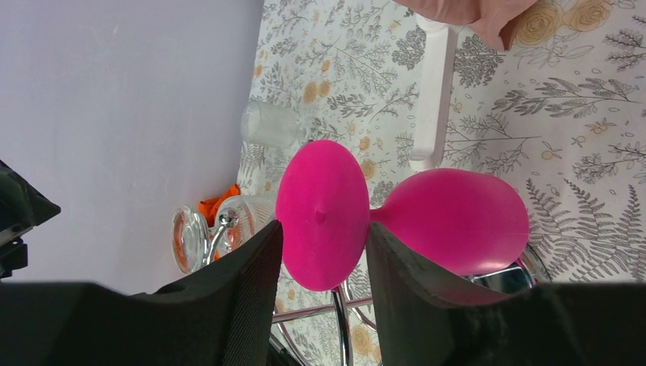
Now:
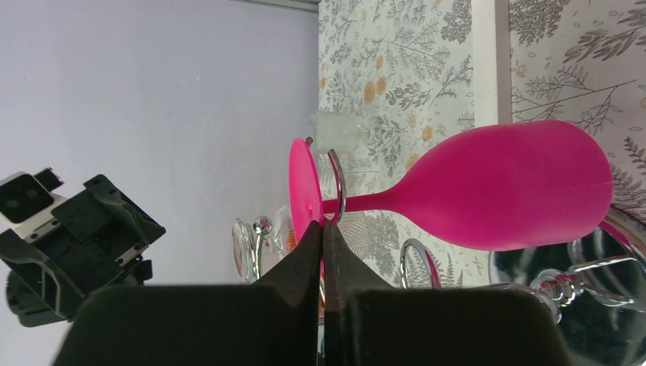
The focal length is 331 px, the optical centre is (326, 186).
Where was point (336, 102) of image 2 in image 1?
[271, 94]
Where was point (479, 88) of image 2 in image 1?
[422, 115]
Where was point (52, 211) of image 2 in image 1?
moved
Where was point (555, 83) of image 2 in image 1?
[483, 124]
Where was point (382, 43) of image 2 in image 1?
[331, 48]
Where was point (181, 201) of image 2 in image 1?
[72, 169]
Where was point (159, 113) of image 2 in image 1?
[57, 60]
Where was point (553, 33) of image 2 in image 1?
[487, 84]
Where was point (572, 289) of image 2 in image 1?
hidden
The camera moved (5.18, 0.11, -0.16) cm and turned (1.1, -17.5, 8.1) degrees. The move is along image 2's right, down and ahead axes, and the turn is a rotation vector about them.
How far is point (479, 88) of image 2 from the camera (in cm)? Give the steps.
Same point in image 1: (422, 115)
Lens distortion: small
Corrected for the turn = (422, 115) rotated by (-1.1, 17.5, -8.1) degrees = (532, 89)
Shift in x = 532 - 479 = 53 px
Pixels from centre = 532 - 326 = 206 px
Depth = (focal length * move right - pixels from centre * move ahead) / shift = (331 * 5.18 - 206 * (-0.16)) / 53 = (1714.58 - (-32.96)) / 53 = 1747.54 / 53 = 33.0 cm
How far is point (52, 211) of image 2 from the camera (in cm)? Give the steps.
Same point in image 1: it moved, so can't triangulate
Depth ≈ 33.7 cm
